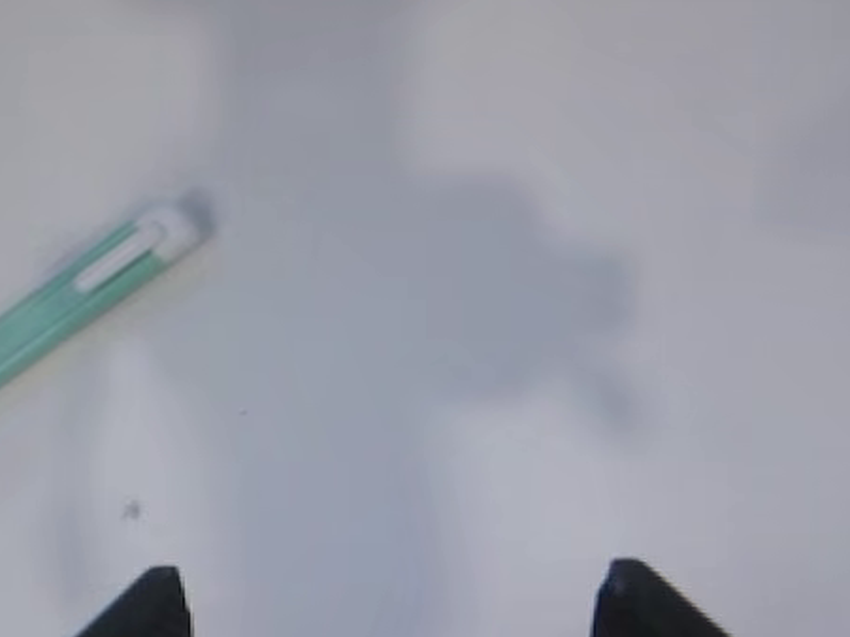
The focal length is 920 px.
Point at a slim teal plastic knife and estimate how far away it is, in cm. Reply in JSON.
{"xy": [132, 253], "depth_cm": 26.0}
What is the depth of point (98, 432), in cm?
28.0
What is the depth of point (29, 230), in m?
0.277
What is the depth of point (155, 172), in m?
0.271
